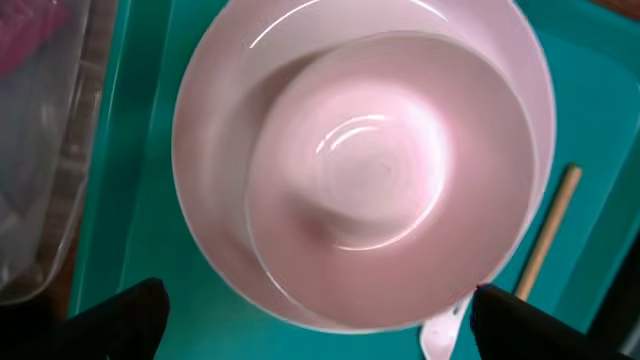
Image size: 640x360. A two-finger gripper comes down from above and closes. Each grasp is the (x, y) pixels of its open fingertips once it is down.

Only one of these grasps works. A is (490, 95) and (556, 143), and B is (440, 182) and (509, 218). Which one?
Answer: B

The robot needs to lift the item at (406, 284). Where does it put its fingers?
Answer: [[441, 163], [523, 86]]

